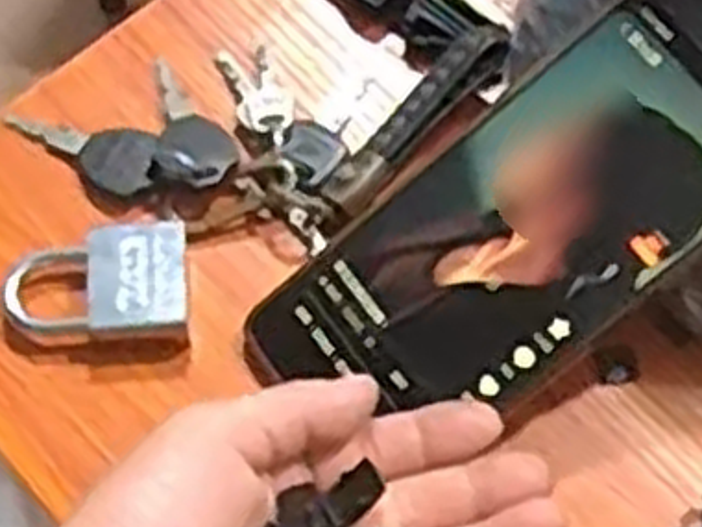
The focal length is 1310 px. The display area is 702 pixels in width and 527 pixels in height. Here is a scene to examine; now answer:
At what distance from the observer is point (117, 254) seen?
1.389 ft

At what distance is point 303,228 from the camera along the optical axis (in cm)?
45.0

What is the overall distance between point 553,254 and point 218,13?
0.539ft

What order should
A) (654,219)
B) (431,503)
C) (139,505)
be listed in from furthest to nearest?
(654,219), (431,503), (139,505)

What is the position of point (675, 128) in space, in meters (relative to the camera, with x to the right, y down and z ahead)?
(0.095, -0.040, 0.394)

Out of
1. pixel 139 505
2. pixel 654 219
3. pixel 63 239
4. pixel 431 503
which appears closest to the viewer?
pixel 139 505

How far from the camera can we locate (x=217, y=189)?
1.463 ft

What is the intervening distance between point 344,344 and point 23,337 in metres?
0.11

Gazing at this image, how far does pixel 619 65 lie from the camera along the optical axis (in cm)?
40.4

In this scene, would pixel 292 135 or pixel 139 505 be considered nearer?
pixel 139 505

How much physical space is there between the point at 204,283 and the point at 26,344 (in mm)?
63

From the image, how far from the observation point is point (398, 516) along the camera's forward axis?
35.2cm

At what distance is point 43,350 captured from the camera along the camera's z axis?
1.419 feet

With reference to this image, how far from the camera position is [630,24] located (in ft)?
1.33

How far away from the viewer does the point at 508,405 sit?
0.40 m

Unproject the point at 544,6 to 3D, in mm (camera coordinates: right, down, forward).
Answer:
(64, -85, 442)

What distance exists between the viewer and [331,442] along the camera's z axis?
0.35 m

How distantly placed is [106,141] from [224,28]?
0.209ft

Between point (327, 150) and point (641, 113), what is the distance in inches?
4.40

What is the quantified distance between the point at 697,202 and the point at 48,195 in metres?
0.21

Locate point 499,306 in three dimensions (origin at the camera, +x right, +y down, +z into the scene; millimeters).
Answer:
(45, 13, 401)

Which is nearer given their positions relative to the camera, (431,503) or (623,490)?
(431,503)
